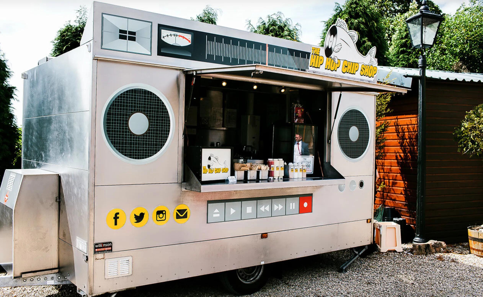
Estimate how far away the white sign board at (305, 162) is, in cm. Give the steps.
Endpoints: (306, 155), (306, 174)
True span: about 23.2 cm
Span in the image = 174 - 155 = 19 px
Focal length: about 410 px
Depth = focal length * true span / span in the image = 410 * 23.2 / 19 = 500.6 cm
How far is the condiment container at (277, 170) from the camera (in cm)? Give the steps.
Endpoints: (277, 159), (276, 178)
True span: about 22.6 cm
Span in the image = sqrt((277 - 276)^2 + (178 - 159)^2) = 19 px
Depth = focal length * true span / span in the image = 410 * 22.6 / 19 = 487.7 cm
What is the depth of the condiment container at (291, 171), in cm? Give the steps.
Endpoints: (290, 162), (291, 178)
True span: about 19.1 cm
Span in the image = sqrt((291 - 290)^2 + (178 - 162)^2) = 16 px
Depth = focal length * true span / span in the image = 410 * 19.1 / 16 = 489.4 cm
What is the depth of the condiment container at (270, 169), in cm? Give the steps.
Endpoints: (270, 158), (270, 177)
True span: about 20.7 cm
Span in the image = 177 - 158 = 19 px
Depth = focal length * true span / span in the image = 410 * 20.7 / 19 = 446.7 cm
